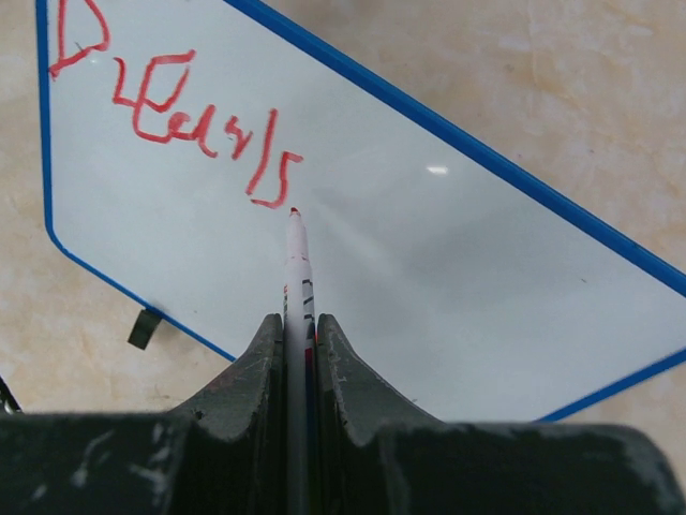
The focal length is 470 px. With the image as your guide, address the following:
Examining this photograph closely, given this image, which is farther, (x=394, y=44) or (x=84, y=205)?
(x=394, y=44)

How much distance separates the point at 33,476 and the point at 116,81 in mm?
208

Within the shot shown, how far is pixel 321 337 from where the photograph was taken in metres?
0.112

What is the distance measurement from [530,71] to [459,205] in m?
0.223

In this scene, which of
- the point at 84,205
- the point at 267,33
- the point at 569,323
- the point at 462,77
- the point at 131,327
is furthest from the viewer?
the point at 462,77

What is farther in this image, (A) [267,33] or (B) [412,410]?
(A) [267,33]

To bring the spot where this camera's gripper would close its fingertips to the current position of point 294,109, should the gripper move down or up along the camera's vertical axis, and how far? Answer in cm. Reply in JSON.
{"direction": "up", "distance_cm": 7.8}

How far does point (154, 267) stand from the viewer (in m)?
0.270

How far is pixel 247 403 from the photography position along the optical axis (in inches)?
2.90

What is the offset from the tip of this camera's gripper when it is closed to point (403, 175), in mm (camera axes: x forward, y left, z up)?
(36, -36, 54)

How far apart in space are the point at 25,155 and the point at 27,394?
17.5 centimetres

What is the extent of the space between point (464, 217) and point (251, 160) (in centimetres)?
9.3

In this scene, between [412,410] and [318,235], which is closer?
[412,410]

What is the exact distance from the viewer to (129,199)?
242mm

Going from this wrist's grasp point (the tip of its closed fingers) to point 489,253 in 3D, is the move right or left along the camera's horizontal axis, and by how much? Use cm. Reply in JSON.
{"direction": "right", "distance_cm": 7.4}

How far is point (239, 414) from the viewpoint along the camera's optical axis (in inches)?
2.69

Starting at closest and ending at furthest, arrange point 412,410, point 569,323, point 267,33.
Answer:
1. point 412,410
2. point 267,33
3. point 569,323

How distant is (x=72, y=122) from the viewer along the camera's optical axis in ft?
0.731

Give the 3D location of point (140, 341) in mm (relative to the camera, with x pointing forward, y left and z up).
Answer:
(297, 133, -55)

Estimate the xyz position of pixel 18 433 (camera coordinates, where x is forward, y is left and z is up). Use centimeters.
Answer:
(3.1, 2.3, -1.2)

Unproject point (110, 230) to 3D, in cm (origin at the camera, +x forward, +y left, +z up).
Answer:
(26.3, 13.6, 1.6)

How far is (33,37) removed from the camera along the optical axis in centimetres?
32.8

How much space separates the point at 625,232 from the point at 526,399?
0.183m

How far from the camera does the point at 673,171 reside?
358 millimetres

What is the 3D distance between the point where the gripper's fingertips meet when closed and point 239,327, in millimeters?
139

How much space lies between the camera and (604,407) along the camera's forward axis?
1.151 ft

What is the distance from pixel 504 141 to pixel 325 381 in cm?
30.9
